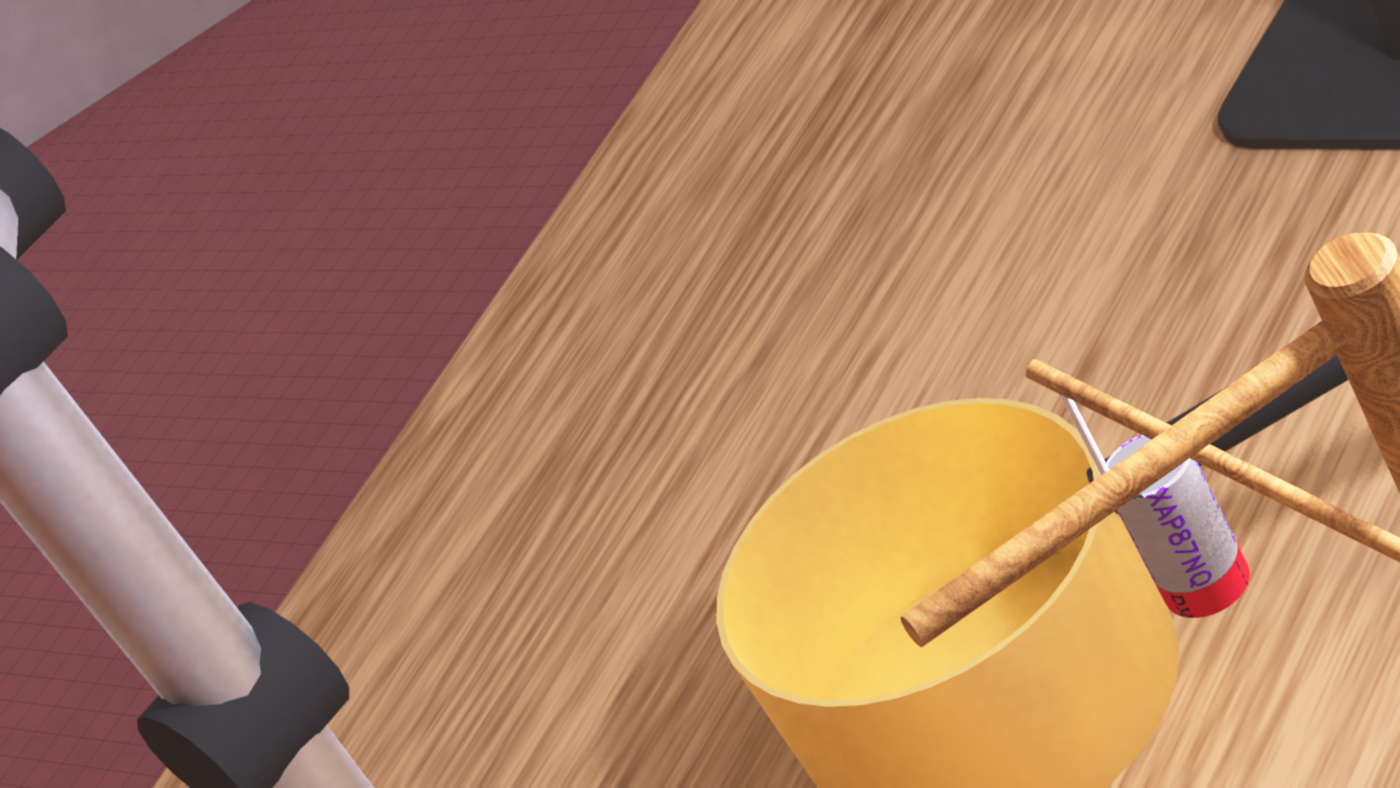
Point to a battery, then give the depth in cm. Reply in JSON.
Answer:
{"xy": [1184, 540], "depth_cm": 92.8}

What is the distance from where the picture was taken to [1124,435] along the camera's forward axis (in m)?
1.497

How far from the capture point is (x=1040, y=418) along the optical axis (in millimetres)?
1382

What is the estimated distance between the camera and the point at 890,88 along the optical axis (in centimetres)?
179.1

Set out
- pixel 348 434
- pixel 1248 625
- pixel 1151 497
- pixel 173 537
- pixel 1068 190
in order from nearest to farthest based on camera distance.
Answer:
pixel 1151 497 < pixel 173 537 < pixel 1248 625 < pixel 1068 190 < pixel 348 434

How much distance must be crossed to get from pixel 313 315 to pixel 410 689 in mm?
2094

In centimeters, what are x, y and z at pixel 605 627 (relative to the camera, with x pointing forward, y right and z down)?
(156.2, -4.4, 10.9)

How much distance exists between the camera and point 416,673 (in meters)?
1.600

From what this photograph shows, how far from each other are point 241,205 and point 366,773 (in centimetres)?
241.1

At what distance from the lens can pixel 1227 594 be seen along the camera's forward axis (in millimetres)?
942

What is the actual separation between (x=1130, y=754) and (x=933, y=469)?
0.531ft

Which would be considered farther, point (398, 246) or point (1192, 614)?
point (398, 246)

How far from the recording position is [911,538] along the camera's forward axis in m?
1.457

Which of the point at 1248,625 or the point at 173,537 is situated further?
the point at 1248,625

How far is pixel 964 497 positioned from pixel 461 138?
7.889ft

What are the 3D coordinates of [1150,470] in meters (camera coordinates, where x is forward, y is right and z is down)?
(0.766, 0.103, 0.018)

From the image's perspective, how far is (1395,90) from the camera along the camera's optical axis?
1577mm

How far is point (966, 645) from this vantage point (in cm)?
143.6
